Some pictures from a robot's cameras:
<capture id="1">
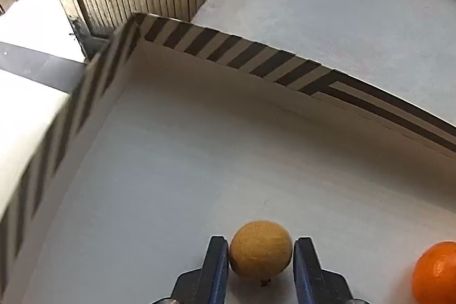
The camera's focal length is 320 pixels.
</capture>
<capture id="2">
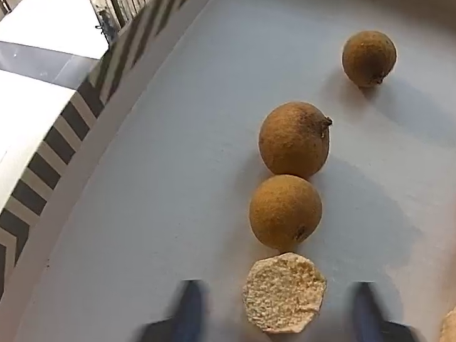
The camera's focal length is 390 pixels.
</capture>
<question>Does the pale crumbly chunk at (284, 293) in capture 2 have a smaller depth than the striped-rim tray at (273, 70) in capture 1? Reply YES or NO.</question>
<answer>YES</answer>
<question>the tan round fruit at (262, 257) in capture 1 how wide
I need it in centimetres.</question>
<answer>2.4</answer>
